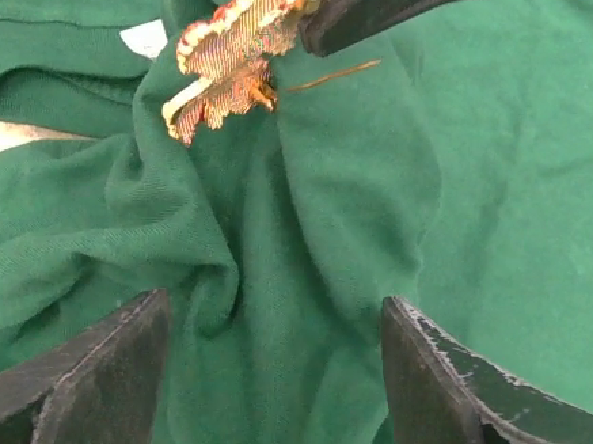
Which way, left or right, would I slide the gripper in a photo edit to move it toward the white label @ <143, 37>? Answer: left
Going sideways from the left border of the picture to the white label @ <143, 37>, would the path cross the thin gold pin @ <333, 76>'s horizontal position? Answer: no
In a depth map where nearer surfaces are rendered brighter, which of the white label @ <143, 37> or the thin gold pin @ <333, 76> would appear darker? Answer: the white label
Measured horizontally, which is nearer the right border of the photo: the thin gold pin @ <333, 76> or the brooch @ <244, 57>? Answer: the thin gold pin
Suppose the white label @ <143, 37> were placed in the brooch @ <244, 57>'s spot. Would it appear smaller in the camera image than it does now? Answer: no
